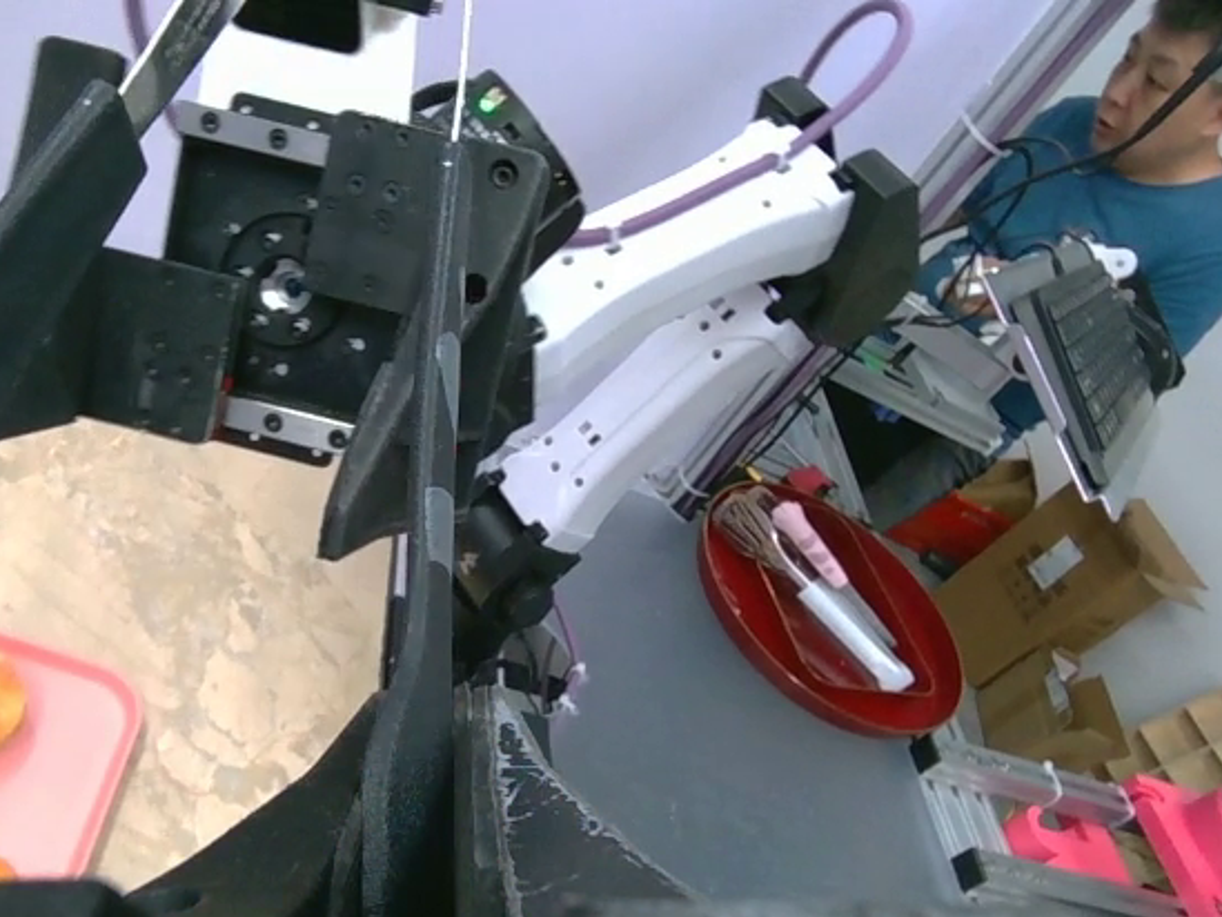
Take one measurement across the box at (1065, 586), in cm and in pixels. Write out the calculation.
Actual size ≈ 37.3 cm
Endpoints: (1034, 511), (1091, 647)
Size in the image = √((1091 − 1034)² + (647 − 511)²) = 147 px
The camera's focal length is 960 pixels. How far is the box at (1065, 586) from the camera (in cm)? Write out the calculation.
Distance = focal length × actual size / size in the image = 960 × 37.3 / 147 = 243.6 cm
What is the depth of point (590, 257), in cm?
42.6
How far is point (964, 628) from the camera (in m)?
2.580
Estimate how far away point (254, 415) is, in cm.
29.3
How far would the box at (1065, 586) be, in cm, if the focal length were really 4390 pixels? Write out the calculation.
Distance = focal length × actual size / size in the image = 4390 × 37.3 / 147 = 1113.9 cm
